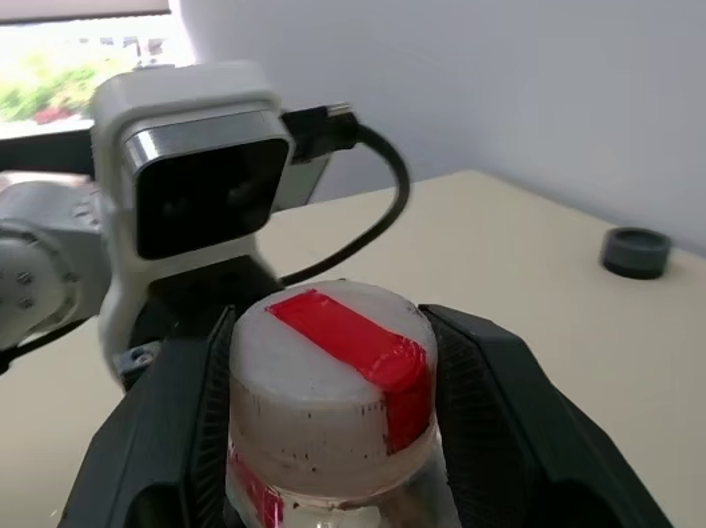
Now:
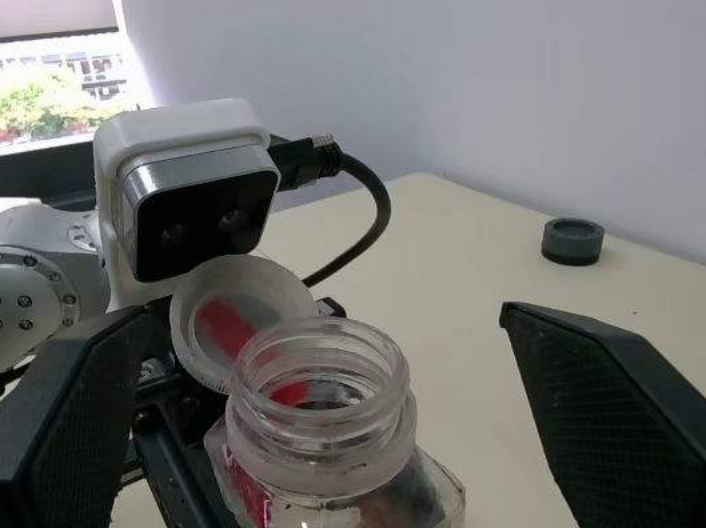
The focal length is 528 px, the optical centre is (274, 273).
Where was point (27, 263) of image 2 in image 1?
[26, 239]
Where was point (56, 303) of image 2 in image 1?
[56, 281]
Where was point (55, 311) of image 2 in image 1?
[55, 289]
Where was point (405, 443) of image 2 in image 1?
moved
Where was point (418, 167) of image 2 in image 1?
[469, 164]
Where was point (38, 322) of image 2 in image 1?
[38, 300]
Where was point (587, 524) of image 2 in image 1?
on the gripper
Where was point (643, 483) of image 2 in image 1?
on the gripper
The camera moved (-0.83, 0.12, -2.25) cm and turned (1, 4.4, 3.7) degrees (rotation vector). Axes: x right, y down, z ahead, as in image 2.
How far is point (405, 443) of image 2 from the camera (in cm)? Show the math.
Match in image 1: it moved, so can't triangulate
Estimated depth ≈ 10.6 cm
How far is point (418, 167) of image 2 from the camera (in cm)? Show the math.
Match in image 1: (469, 164)
Lens distortion: small
Corrected for the turn = (469, 164) rotated by (-1, -4.4, -3.7) degrees = (417, 165)
Disparity in y = 165 - 167 = -2 px, too small to triangulate
Estimated depth ≈ 86.8 cm
